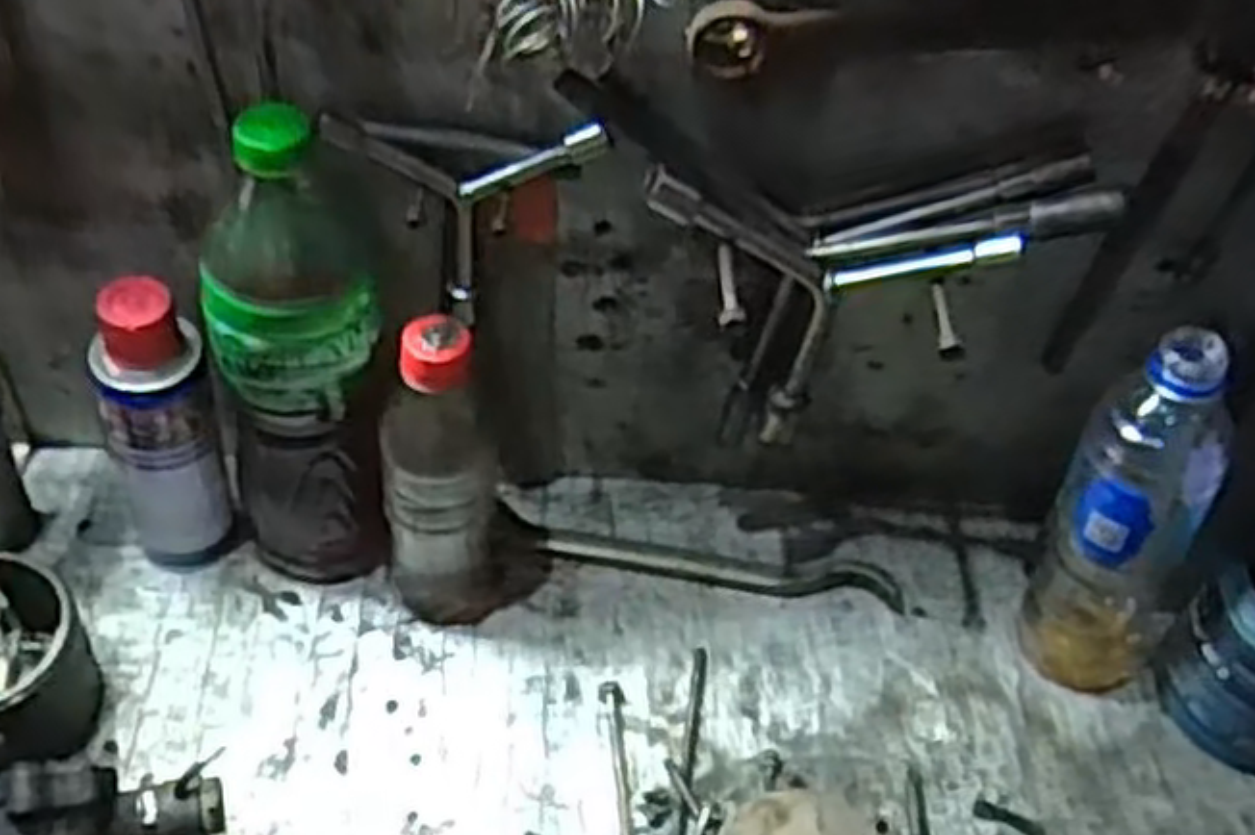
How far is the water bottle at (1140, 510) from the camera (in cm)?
65.1
